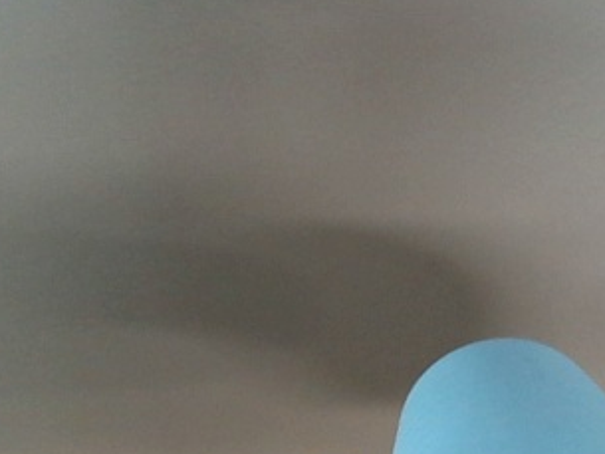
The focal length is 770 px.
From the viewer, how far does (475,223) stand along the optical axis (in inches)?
10.49

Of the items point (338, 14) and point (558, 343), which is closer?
point (338, 14)

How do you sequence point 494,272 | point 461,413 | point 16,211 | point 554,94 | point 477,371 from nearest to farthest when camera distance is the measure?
point 461,413 < point 477,371 < point 554,94 < point 494,272 < point 16,211

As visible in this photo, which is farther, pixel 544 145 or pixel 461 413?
pixel 544 145

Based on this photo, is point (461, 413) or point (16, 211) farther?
point (16, 211)

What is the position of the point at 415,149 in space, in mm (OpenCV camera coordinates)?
(39, -26, 262)

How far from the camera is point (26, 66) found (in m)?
0.283

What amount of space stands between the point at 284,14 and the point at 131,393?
17.0 centimetres

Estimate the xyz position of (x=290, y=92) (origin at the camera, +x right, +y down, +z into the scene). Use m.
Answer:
(-0.003, -0.044, 0.265)

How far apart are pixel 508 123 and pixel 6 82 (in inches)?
6.71

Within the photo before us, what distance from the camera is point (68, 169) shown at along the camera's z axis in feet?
0.968

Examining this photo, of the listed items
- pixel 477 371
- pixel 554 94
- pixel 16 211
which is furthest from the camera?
pixel 16 211

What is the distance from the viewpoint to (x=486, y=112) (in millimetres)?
251

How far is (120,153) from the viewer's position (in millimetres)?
288

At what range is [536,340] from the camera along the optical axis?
278 millimetres

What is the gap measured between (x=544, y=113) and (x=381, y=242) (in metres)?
0.073

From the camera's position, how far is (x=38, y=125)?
291 mm

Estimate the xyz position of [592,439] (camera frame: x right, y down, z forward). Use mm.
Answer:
(58, 42, 144)

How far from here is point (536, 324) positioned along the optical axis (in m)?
0.275

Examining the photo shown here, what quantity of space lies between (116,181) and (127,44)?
49mm

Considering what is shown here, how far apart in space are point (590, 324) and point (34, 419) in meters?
0.240

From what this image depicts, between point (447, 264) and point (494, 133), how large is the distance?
0.051 m

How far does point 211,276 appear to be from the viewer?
0.300 m
